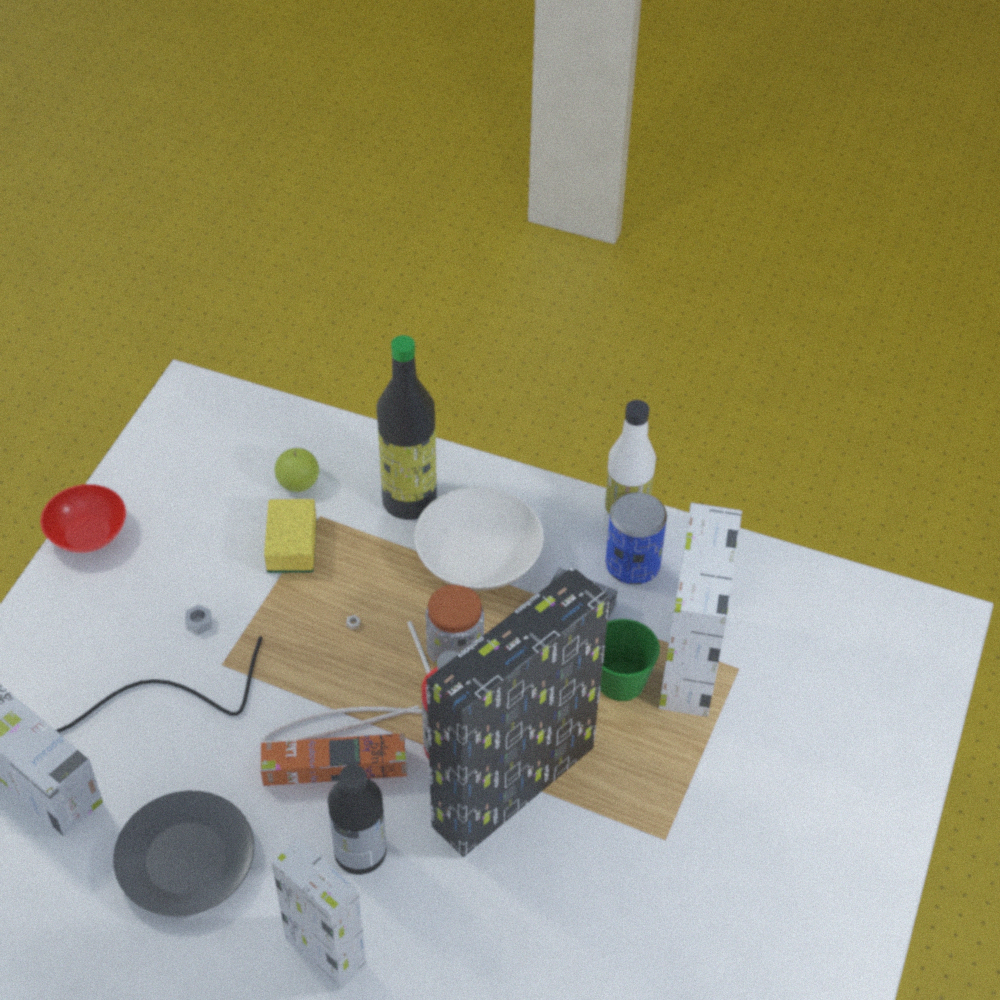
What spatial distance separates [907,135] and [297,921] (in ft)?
8.57

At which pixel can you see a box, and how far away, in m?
(700,609), 1.999 m

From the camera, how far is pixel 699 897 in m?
2.00

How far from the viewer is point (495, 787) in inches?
77.58

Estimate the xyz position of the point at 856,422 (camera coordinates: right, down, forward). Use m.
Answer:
(0.681, -0.148, 3.309)

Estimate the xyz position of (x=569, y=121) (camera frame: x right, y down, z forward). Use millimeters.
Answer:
(137, -749, 3424)

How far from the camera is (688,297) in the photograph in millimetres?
3523

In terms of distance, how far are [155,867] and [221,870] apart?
3.03 inches

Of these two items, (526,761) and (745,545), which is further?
(745,545)

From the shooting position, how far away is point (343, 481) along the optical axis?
7.861 feet

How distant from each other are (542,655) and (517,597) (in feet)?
1.40

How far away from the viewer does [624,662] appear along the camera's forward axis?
2202 mm

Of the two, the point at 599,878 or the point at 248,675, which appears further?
the point at 248,675

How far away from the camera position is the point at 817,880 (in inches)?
79.41

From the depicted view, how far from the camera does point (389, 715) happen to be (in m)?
2.15

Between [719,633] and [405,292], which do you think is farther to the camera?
[405,292]

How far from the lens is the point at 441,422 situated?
329.5 centimetres

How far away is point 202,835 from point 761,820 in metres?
0.66
